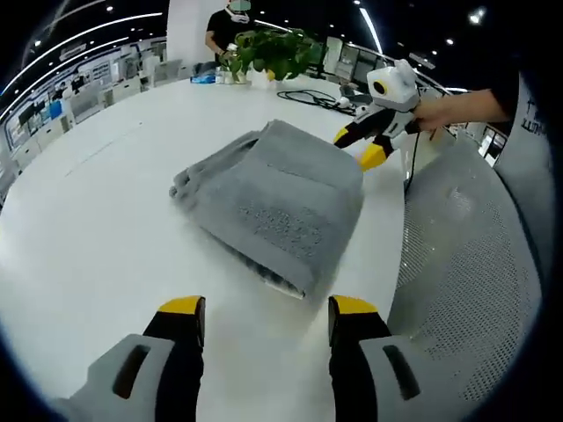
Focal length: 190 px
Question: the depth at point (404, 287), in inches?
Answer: 6.1 in

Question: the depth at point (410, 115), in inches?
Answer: 7.6 in

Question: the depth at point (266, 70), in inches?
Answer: 22.3 in

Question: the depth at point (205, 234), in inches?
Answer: 6.7 in

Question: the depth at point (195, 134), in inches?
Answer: 12.1 in

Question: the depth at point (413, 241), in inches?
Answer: 7.8 in

